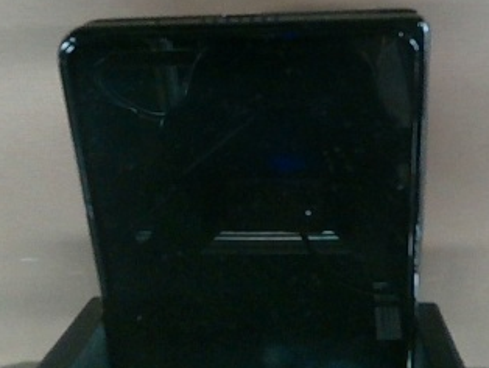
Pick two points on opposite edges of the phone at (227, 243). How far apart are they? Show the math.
Physical span ≈ 6.9 cm
Edge pixels: (94, 245), (418, 242)
Span in pixels = √((418 − 94)² + (245 − 242)²) = 324 px
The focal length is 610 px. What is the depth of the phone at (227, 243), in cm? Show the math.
Distance from the camera = focal length × physical span / span in pixels = 610 × 6.9 / 324 = 13.0 cm
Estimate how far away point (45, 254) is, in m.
0.175
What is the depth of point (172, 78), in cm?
11.5
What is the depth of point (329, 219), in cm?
12.5
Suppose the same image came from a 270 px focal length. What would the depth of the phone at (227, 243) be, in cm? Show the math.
Distance from the camera = focal length × physical span / span in pixels = 270 × 6.9 / 324 = 5.8 cm
